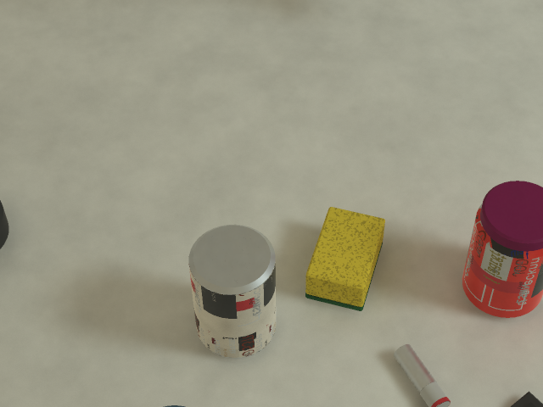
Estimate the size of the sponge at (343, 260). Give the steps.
Actual size: about 9.2 cm
Edge pixels: (330, 304), (358, 213)
Apparent size = sqrt((358 - 330)^2 + (304 - 213)^2) = 95 px
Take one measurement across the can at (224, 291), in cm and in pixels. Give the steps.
Actual size: about 7.2 cm
Edge pixels: (192, 291), (275, 291)
Apparent size = 275 - 192 = 83 px
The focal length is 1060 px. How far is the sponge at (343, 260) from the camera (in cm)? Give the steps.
Distance from the camera = focal length * actual size / apparent size = 1060 * 9.2 / 95 = 102.7 cm
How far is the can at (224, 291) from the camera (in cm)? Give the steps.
Distance from the camera = focal length * actual size / apparent size = 1060 * 7.2 / 83 = 92.0 cm
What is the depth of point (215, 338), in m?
0.941
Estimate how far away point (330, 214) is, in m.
1.018
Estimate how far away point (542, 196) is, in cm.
92.8
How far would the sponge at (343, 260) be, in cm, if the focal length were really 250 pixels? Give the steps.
Distance from the camera = focal length * actual size / apparent size = 250 * 9.2 / 95 = 24.2 cm
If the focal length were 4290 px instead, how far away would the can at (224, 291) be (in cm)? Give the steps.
Distance from the camera = focal length * actual size / apparent size = 4290 * 7.2 / 83 = 372.1 cm
